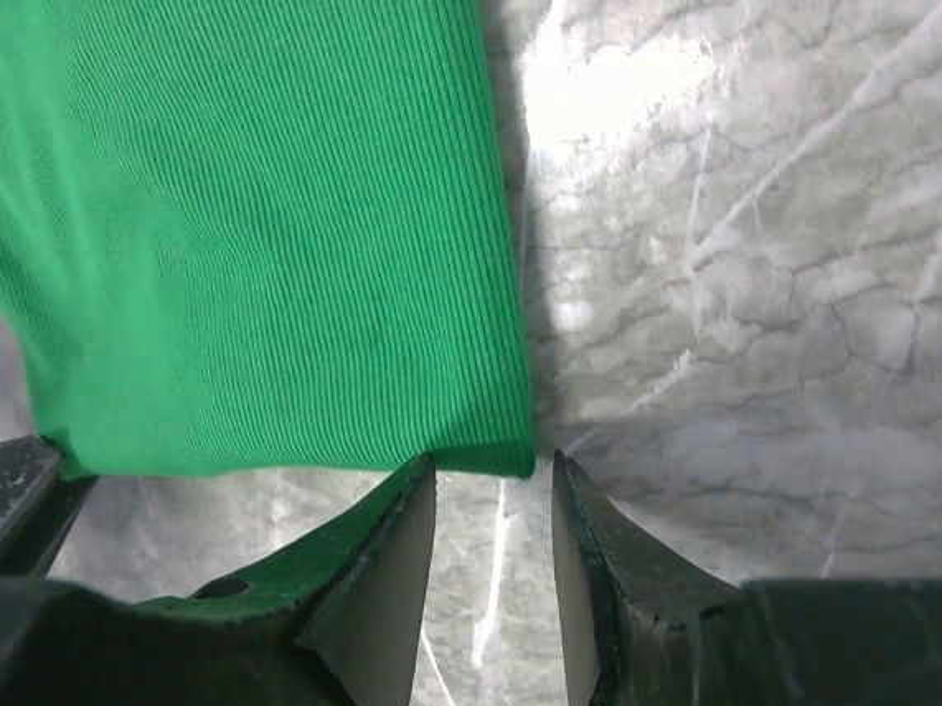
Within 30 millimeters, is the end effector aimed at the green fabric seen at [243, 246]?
No
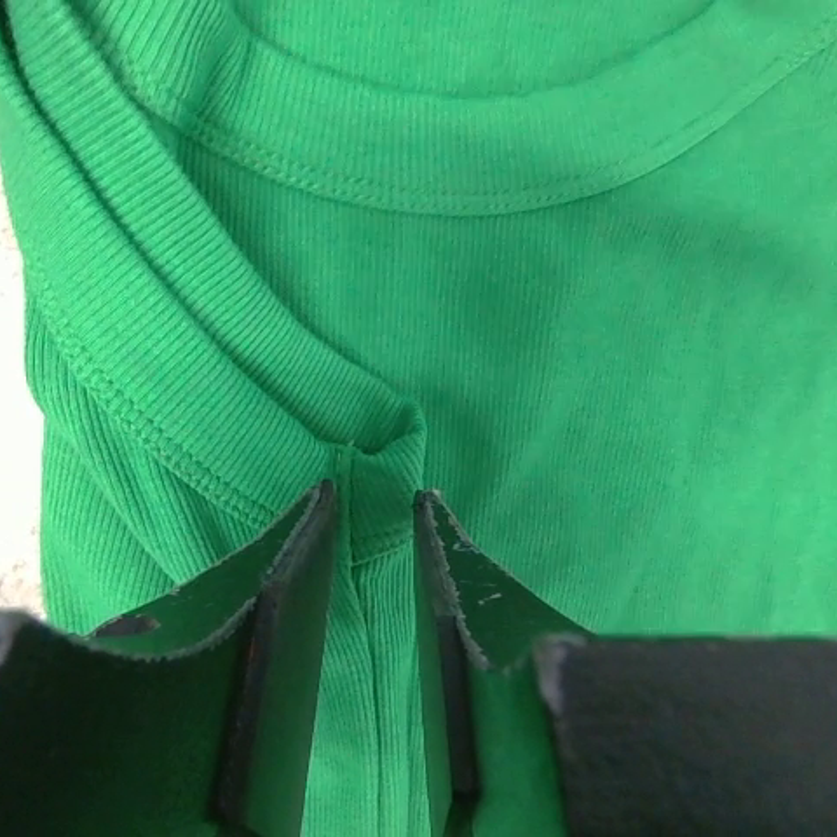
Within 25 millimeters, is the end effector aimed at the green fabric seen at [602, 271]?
No
